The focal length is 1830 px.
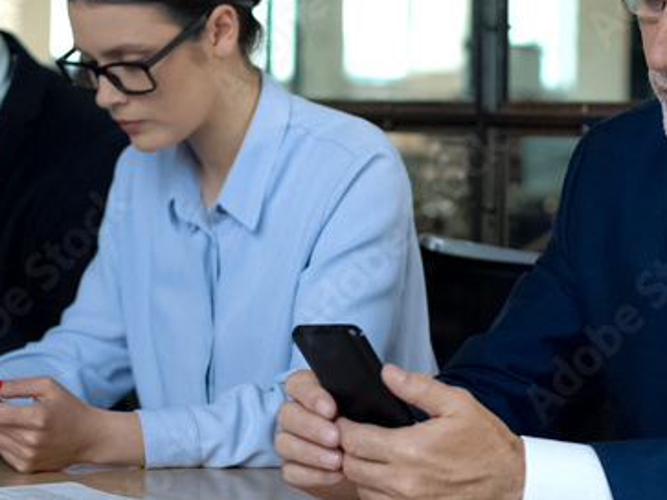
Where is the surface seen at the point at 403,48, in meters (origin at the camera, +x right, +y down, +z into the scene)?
(0.15, -0.43, 3.90)

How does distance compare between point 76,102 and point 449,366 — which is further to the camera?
point 76,102

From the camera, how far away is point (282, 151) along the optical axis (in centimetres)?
238

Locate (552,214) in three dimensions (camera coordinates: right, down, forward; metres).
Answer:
(0.43, -0.07, 3.62)

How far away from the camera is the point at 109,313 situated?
8.36ft

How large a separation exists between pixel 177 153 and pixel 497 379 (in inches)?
24.4

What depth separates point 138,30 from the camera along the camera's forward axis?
2.37m

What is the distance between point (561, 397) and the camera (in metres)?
2.15

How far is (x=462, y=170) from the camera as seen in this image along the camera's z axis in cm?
376

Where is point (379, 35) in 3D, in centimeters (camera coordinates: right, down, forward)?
(10, -46, 395)

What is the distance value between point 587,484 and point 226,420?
60 centimetres

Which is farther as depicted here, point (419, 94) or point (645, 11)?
point (419, 94)

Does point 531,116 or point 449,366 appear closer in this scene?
point 449,366

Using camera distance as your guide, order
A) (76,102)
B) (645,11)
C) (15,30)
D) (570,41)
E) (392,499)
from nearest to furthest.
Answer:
(392,499) < (645,11) < (76,102) < (570,41) < (15,30)

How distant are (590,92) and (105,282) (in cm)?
138

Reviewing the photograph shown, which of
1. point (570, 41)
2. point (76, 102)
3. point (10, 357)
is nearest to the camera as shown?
point (10, 357)

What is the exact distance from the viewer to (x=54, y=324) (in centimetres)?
293

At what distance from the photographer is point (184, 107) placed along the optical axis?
2.39m

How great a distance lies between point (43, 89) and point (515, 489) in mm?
1686

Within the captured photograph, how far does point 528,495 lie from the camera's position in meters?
1.60

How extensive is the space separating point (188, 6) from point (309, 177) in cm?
28

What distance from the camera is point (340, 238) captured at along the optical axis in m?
2.29

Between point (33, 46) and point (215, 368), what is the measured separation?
2.49 m
